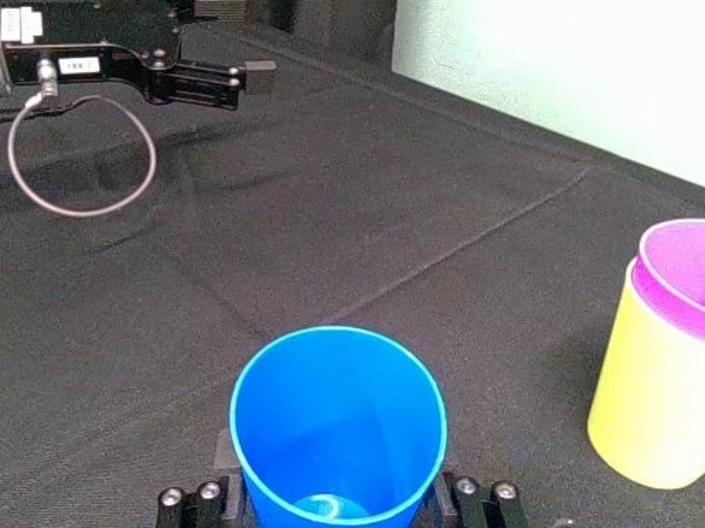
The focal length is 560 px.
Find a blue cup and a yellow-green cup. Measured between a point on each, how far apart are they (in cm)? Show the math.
Blue cup: at (336, 432), depth: about 18.9 cm
Yellow-green cup: at (666, 411), depth: about 19.5 cm
Offset in the image plane: about 11.7 cm
Depth offset = 19.5 - 18.9 = 0.6 cm
Total distance = sqrt(offset in the image plane^2 + depth offset^2) = sqrt(11.7^2 + 0.6^2) = 11.7 cm
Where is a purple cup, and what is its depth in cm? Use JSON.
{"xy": [695, 264], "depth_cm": 21.2}
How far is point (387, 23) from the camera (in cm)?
78.3
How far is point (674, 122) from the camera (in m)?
0.641
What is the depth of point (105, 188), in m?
0.417
